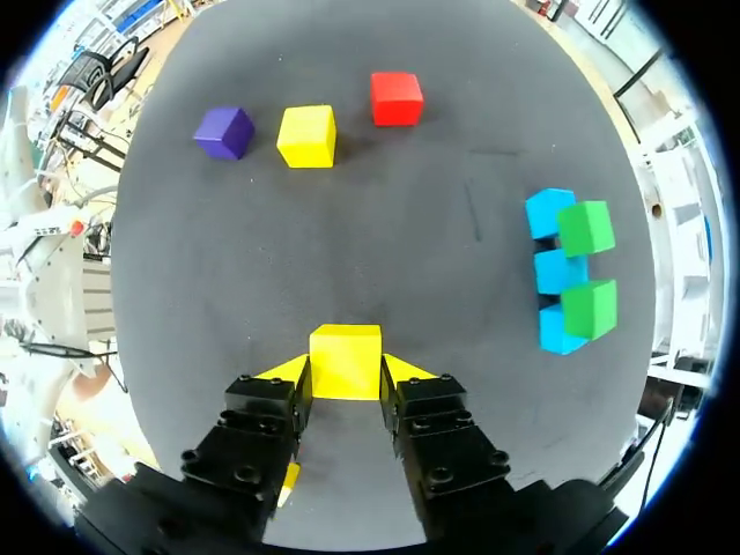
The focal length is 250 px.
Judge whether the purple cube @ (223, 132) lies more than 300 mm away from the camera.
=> No
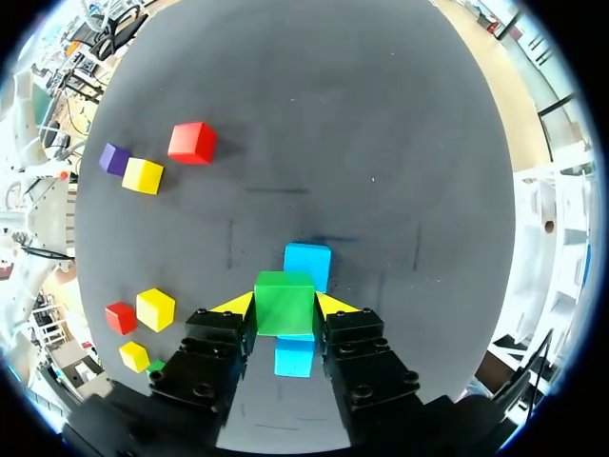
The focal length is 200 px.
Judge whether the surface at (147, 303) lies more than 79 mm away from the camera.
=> Yes
